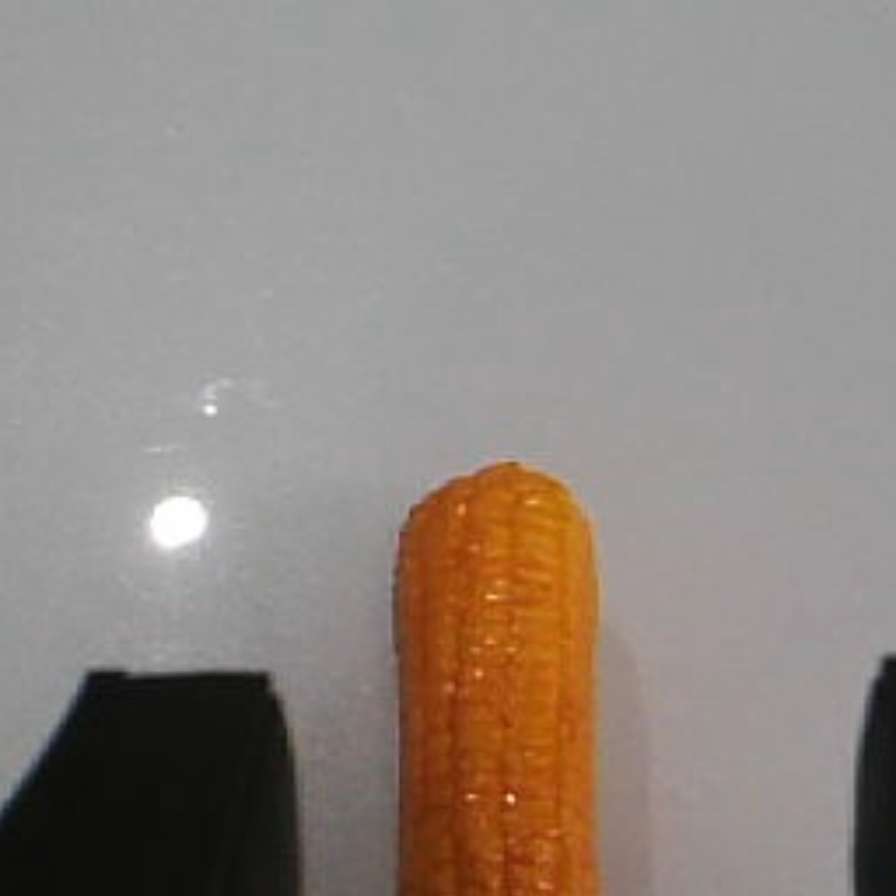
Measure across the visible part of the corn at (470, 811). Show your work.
Actual size ≈ 3.7 cm
Edges: (400, 811), (593, 811)
Apparent size = 593 - 400 = 193 px
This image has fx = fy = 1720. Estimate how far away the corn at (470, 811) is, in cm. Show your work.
Depth = focal length * actual size / apparent size = 1720 * 3.7 / 193 = 33.0 cm
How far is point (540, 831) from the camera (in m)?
0.33
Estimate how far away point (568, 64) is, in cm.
50.1
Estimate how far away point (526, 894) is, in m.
0.32
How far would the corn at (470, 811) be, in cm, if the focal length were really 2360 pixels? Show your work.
Depth = focal length * actual size / apparent size = 2360 * 3.7 / 193 = 45.2 cm
